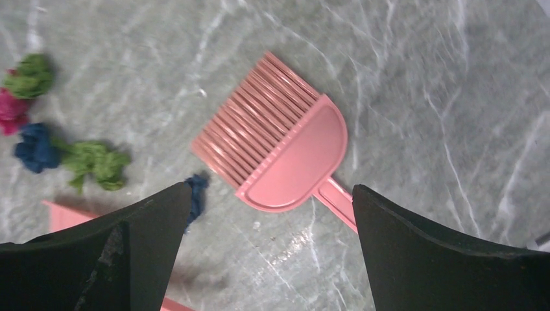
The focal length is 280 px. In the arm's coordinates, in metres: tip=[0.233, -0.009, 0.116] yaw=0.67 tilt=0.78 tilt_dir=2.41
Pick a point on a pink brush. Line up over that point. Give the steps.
Pink brush: pixel (272, 142)
Going straight down, the gripper lands at: (293, 163)
Gap right in the image: about -0.020 m
Gap up in the image: about 0.020 m
Image right, in the arm's axes = (cos(yaw), sin(yaw)) = (cos(0.67), sin(0.67)) = (0.784, 0.621)
Image up, in the arm's axes = (-sin(yaw), cos(yaw)) = (-0.621, 0.784)
Move = gap right * image right + gap up * image up = -0.020 * (0.784, 0.621) + 0.020 * (-0.621, 0.784) = (-0.028, 0.003) m
New position = tip + move = (0.233, -0.009) + (-0.028, 0.003) = (0.205, -0.006) m
Distance to move = sqrt((-0.028)^2 + 0.003^2) = 0.028 m
Lined up before moving (within 0.02 m)? 0.028 >= 0.02, so no
